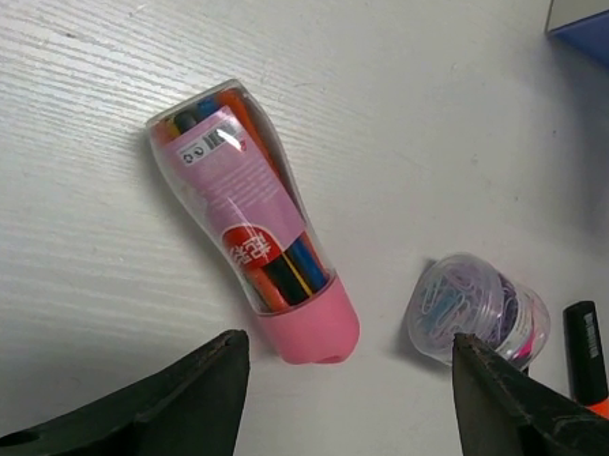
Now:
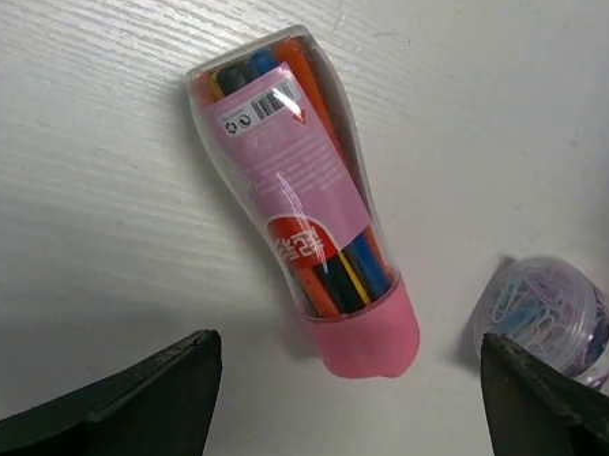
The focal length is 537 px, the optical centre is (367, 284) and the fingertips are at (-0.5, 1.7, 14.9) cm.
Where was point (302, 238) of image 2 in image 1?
[252, 243]
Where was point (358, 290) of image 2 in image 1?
[302, 284]
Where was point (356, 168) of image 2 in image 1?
[290, 185]
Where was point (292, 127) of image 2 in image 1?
[235, 154]
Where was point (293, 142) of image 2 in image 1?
[238, 165]
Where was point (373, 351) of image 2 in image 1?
[319, 338]
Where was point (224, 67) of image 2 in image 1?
[177, 113]
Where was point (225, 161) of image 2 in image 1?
[184, 188]
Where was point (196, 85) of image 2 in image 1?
[155, 130]
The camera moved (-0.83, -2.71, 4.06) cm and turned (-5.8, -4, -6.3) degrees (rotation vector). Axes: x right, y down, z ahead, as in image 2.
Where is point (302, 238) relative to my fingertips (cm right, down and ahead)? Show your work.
Match in image 1: (252, 243)
Lens distortion: small
With the camera's turn undone = (252, 243) rotated by (5.8, 4, 6.3) degrees = (297, 178)
Disparity in y = 178 - 238 = -60 px
Pixels from centre = 178 - 284 = -106 px
Depth = (focal length · move down - pixels from centre · move ahead) / disparity = (537 · (-2.71) - (-106) · 4.06) / (-60) = (-1455.27 - (-430.36)) / (-60) = -1024.91 / (-60) = 17.1 cm
Right of the camera = (x - centre x) · depth / focal length = (302 - 367) · 17.1 / 537 = -2.1 cm
Down from the camera = (y - centre y) · depth / focal length = (238 - 284) · 17.1 / 537 = -1.5 cm
Offset = (right, down, depth) - fingertips = (-2.1, -1.5, 17.1) - (-0.5, 1.7, 14.9) = (-1.6, -3.2, 2.2) cm
Would closing now pinch that exact spot? no
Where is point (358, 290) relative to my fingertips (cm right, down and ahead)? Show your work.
Match in image 1: (302, 284)
Lens distortion: small
With the camera's turn undone = (302, 284) rotated by (5.8, 4, 6.3) degrees = (343, 225)
Disparity in y = 225 - 290 = -65 px
Pixels from centre = 225 - 284 = -59 px
Depth = (focal length · move down - pixels from centre · move ahead) / disparity = (537 · (-2.71) - (-59) · 4.06) / (-65) = (-1455.27 - (-239.54)) / (-65) = -1215.73 / (-65) = 18.7 cm
Right of the camera = (x - centre x) · depth / focal length = (358 - 367) · 18.7 / 537 = -0.3 cm
Down from the camera = (y - centre y) · depth / focal length = (290 - 284) · 18.7 / 537 = 0.2 cm
Offset = (right, down, depth) - fingertips = (-0.3, 0.2, 18.7) - (-0.5, 1.7, 14.9) = (0.2, -1.5, 3.8) cm
Would closing now pinch that exact spot? no
